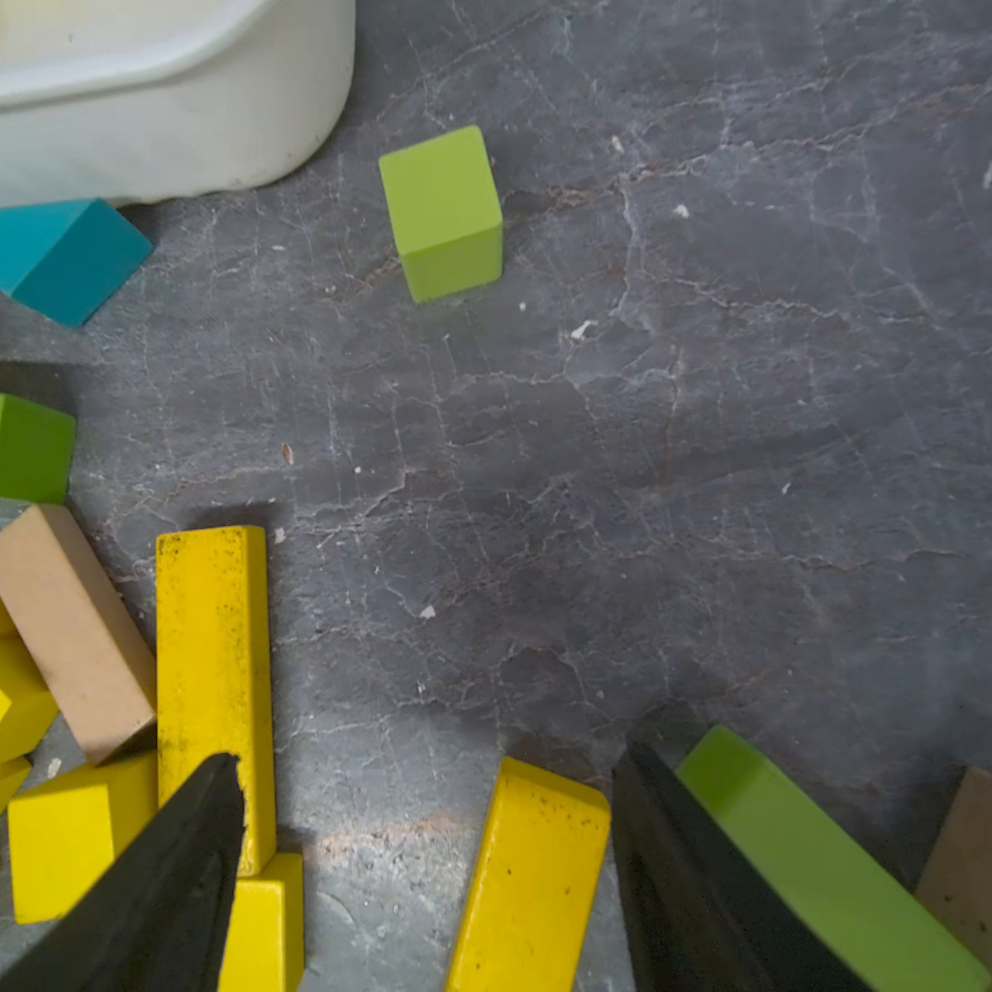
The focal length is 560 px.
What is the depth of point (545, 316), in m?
0.179
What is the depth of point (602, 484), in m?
0.169
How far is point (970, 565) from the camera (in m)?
0.153
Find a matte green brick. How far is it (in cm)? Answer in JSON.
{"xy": [441, 194], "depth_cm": 15.6}
